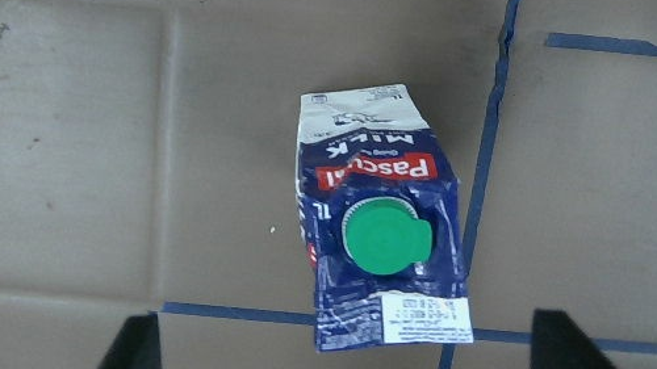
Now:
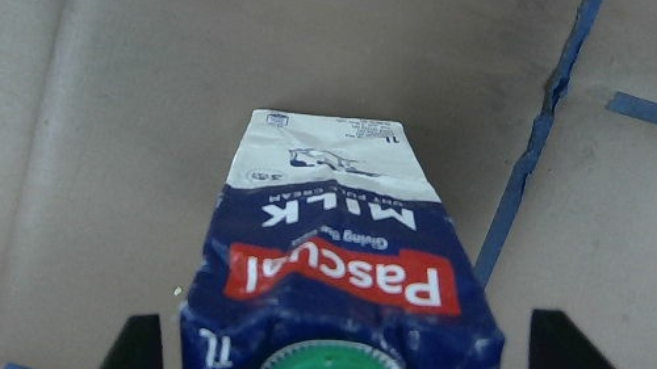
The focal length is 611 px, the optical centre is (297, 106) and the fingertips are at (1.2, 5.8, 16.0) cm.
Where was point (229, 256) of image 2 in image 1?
[316, 173]
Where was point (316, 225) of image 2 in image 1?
[358, 150]
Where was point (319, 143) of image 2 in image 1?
[351, 108]
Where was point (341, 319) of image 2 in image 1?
[379, 187]
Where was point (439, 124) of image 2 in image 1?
[430, 79]
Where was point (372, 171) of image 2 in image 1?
[387, 119]
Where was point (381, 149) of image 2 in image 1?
[391, 104]
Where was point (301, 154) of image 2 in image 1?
[341, 117]
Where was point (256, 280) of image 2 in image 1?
[333, 180]
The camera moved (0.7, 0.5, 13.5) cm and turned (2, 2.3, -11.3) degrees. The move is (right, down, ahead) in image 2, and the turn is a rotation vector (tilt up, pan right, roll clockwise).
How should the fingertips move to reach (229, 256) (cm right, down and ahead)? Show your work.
In image 1: (316, 173)
Lens distortion: small
With the camera's turn undone = (316, 173) rotated by (-2, -2.3, 11.3) degrees = (276, 195)
Shift in y = 195 − 256 = -61 px
Pixels from centre = 195 − 106 = 89 px
Depth = (focal length × move down − pixels from centre × move ahead) / shift = (611 × 0.5 − 89 × 13.5) / (-61) = (305.5 − 1201.5) / (-61) = -896 / (-61) = 14.7 cm
Right of the camera = (x − centre x) × depth / focal length = (229 − 297) × 14.7 / 611 = -1.6 cm
Down from the camera = (y − centre y) × depth / focal length = (256 − 106) × 14.7 / 611 = 3.6 cm
Offset = (right, down, depth) − fingertips = (-1.6, 3.6, 14.7) − (1.2, 5.8, 16.0) = (-2.8, -2.2, -1.3) cm
Between the fingers? no
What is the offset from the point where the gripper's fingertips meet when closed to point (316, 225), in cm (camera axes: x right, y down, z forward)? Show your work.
In image 1: (358, 150)
Lens distortion: small
With the camera's turn undone = (358, 150) rotated by (-2, -2.3, 11.3) degrees = (322, 180)
Shift in y = 180 − 225 = -45 px
Pixels from centre = 180 − 106 = 74 px
Depth = (focal length × move down − pixels from centre × move ahead) / shift = (611 × 0.5 − 74 × 13.5) / (-45) = (305.5 − 999) / (-45) = -693.5 / (-45) = 15.4 cm
Right of the camera = (x − centre x) × depth / focal length = (316 − 297) × 15.4 / 611 = 0.5 cm
Down from the camera = (y − centre y) × depth / focal length = (225 − 106) × 15.4 / 611 = 3.0 cm
Offset = (right, down, depth) − fingertips = (0.5, 3.0, 15.4) − (1.2, 5.8, 16.0) = (-0.7, -2.8, -0.6) cm
Between the fingers? no
